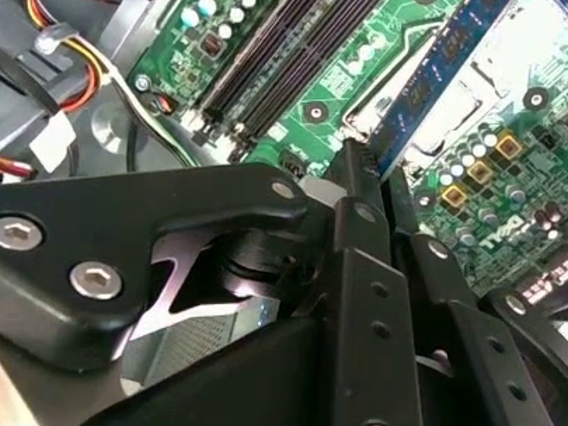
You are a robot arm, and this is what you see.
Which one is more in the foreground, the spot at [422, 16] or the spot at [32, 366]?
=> The spot at [32, 366], by the look of it.
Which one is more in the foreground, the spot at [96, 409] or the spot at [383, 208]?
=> The spot at [96, 409], by the look of it.
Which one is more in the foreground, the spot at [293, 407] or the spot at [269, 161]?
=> The spot at [293, 407], by the look of it.
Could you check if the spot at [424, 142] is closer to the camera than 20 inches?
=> Yes.
